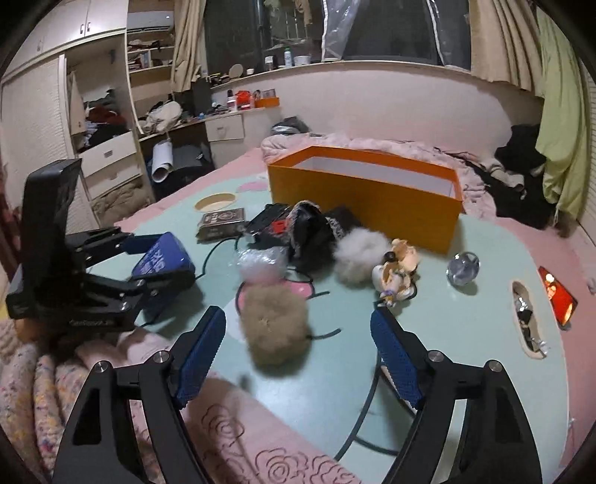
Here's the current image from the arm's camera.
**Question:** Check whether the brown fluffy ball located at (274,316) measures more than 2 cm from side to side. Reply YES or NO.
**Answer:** YES

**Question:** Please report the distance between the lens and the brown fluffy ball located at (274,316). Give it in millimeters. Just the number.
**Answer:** 132

